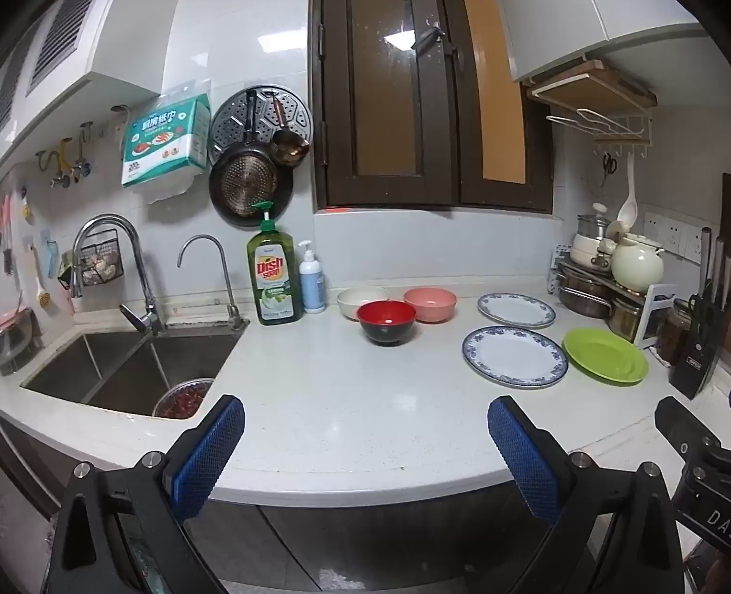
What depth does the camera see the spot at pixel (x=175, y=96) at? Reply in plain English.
It's about 54.0 cm away.
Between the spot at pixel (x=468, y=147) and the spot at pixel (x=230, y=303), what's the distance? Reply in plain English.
It comes to 78.2 cm.
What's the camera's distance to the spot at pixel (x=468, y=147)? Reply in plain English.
I'd say 73.8 cm.
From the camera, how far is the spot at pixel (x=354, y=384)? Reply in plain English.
It's 46.8 cm away.
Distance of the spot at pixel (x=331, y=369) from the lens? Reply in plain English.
Its depth is about 51.0 cm.
